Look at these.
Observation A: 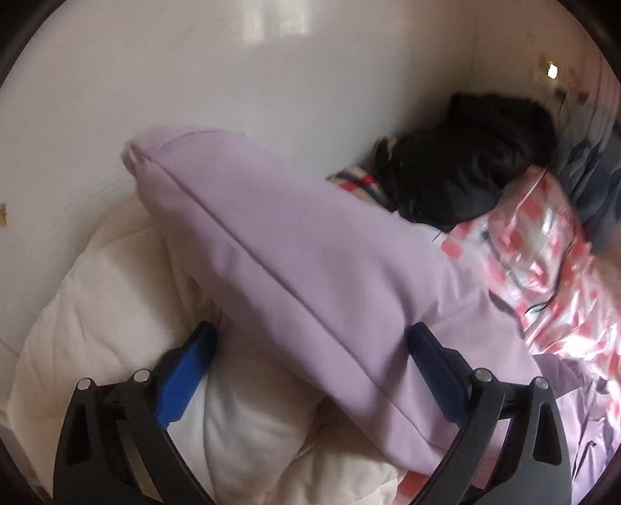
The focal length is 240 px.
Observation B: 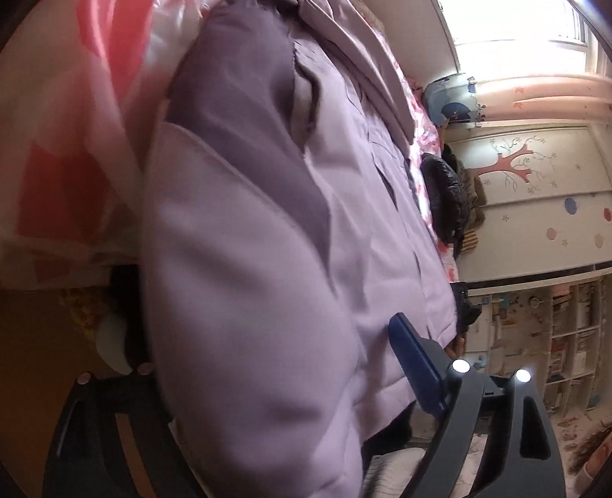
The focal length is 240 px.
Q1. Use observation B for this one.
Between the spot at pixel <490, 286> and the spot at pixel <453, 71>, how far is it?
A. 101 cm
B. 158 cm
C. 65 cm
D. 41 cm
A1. B

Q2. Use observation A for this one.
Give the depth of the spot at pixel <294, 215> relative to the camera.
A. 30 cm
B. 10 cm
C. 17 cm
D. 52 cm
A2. B

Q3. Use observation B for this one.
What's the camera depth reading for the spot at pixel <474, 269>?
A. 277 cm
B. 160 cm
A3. B

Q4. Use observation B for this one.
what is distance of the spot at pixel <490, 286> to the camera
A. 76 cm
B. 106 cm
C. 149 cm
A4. C

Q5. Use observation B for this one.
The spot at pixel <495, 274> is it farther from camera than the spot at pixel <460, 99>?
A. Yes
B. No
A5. A

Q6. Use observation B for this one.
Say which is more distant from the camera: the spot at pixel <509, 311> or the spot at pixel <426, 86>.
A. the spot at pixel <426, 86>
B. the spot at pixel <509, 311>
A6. B

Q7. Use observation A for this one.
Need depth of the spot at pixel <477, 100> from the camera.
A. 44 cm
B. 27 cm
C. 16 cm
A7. A

